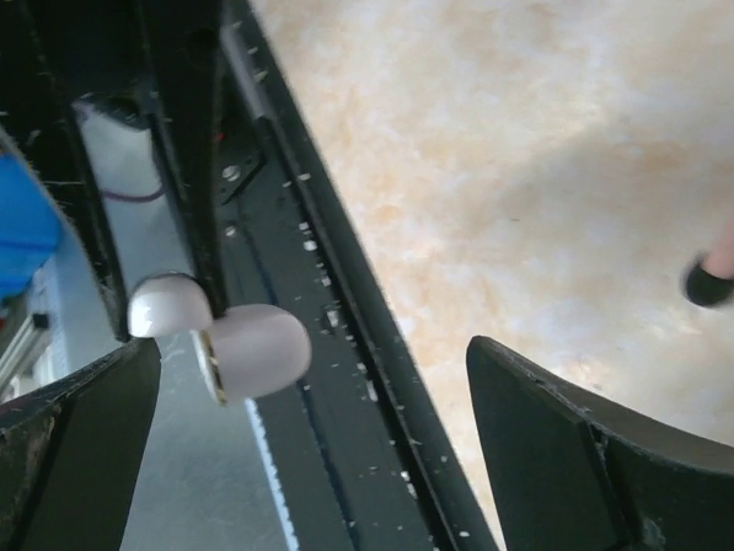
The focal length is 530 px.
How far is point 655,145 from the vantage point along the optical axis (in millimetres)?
272

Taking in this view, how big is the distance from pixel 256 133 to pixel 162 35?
0.376 metres

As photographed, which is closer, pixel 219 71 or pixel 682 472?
pixel 682 472

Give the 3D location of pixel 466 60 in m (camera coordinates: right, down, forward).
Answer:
(0.063, -0.138, 0.347)

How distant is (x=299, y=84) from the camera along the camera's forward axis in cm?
45.2

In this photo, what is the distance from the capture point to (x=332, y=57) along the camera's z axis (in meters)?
0.429

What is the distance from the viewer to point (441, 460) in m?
0.334

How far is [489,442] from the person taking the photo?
13.3cm

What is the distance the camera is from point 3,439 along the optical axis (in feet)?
0.243

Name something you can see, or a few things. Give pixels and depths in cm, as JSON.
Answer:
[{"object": "case", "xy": [262, 351], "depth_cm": 14.5}]

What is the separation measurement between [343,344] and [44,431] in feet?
1.014

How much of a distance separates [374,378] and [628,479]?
301 mm

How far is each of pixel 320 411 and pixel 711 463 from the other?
1.122 feet

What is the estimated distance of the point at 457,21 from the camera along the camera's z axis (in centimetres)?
35.4

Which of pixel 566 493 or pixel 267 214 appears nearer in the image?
pixel 566 493

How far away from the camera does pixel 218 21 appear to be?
11.3cm

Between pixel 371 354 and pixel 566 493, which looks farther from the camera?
pixel 371 354

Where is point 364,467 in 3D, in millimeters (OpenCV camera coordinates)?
(-2, 132, 365)
